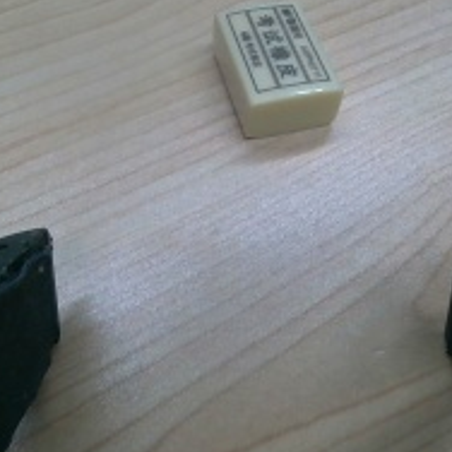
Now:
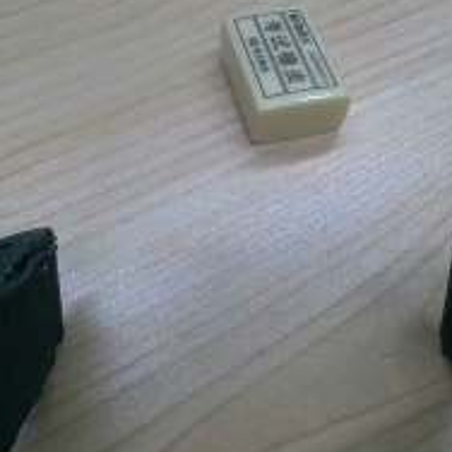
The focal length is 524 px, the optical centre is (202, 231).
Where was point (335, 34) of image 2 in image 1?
[328, 29]
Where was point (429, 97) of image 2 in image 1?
[422, 91]
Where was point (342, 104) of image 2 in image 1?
[334, 99]
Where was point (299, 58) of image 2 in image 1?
[291, 53]
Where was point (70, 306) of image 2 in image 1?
[64, 301]
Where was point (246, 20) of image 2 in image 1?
[238, 15]
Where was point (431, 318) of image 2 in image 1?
[424, 311]
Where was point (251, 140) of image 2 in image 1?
[244, 135]
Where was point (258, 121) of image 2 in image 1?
[251, 116]
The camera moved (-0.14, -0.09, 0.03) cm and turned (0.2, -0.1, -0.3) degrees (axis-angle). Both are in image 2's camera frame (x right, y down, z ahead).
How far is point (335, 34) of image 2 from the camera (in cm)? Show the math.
Match in image 1: (328, 29)
Lens distortion: small
Without the rotation = (328, 29) rotated by (-0.2, 0.1, 0.3) degrees = (330, 32)
Disparity in x = 330 - 335 = -5 px, too small to triangulate
Depth by eye ≈ 14.6 cm
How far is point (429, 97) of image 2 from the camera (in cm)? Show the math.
Match in image 1: (422, 91)
Lens distortion: small
Without the rotation = (422, 91) rotated by (-0.2, 0.1, 0.3) degrees = (424, 94)
Disparity in x = 424 - 429 = -5 px, too small to triangulate
Depth by eye ≈ 13.5 cm
